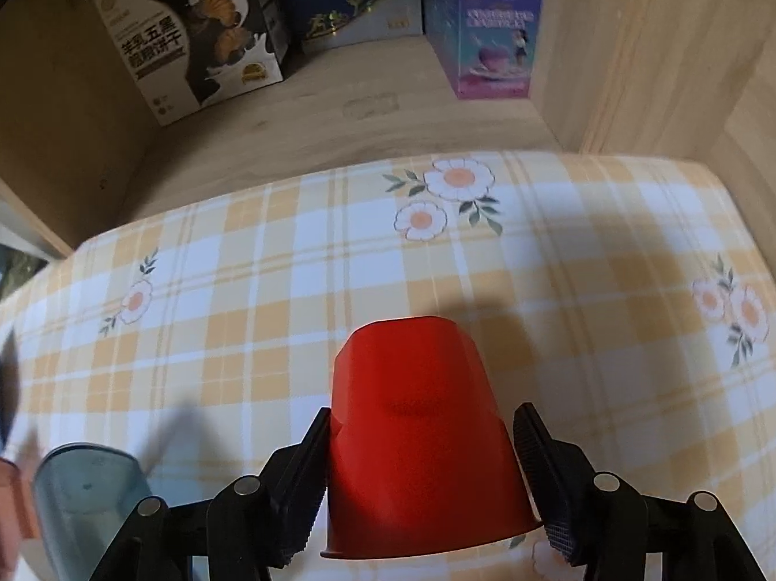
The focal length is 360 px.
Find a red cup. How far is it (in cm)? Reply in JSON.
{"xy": [425, 475], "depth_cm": 7.9}
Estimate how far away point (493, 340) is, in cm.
15.3
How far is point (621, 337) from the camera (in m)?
0.151
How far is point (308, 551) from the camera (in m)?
0.119
